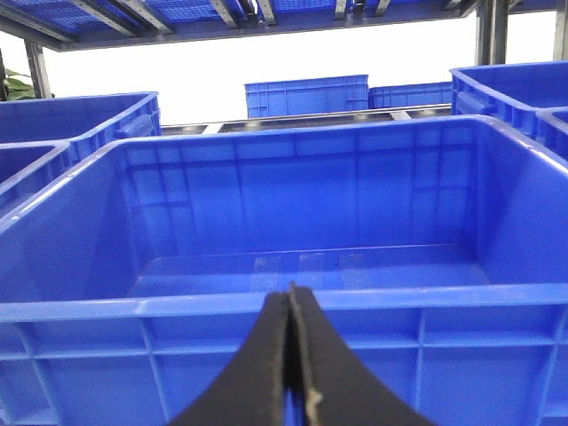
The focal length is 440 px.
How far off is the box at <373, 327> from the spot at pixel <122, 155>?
386 mm
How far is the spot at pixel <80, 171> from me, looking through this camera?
427 mm
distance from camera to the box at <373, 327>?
219 mm
